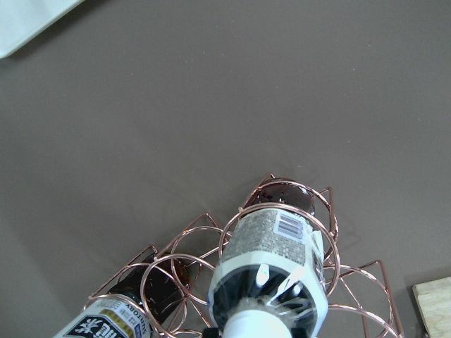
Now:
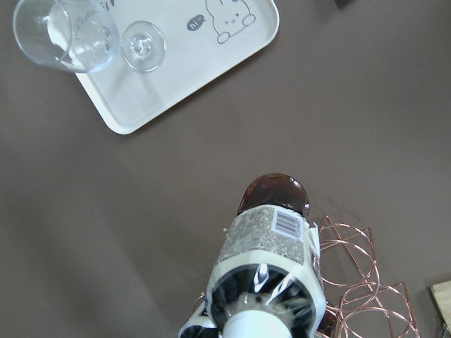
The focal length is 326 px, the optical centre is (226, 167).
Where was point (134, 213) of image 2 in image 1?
[21, 177]
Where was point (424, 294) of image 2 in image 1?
[404, 296]
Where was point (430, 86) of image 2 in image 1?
out of view
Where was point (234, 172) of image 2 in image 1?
[154, 120]
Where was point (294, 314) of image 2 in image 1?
moved
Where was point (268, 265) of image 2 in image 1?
moved
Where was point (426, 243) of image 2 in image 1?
[412, 228]
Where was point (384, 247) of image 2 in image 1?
[355, 232]
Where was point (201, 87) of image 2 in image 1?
out of view
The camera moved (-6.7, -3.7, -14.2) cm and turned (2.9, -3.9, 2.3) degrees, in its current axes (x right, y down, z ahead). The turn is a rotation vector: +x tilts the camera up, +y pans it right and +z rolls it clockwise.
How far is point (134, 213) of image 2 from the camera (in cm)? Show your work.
Same point in image 1: (21, 177)
Lens distortion: small
Without the rotation = (21, 177) rotated by (-2.9, 3.9, -2.3) degrees = (51, 200)
Parallax in x = 51 − 134 = -83 px
Pixels from centre = 51 − 226 = -175 px
Depth = (focal length × move right − pixels from centre × move ahead) ÷ parallax = (326 × (-6.7) − (-175) × (-14.2)) ÷ (-83) = (-2184.2 − 2485) ÷ (-83) = -4669.2 ÷ (-83) = 56.3 cm
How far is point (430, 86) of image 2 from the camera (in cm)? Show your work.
Same point in image 1: out of view, so can't triangulate
Estimated depth ≈ 40.8 cm
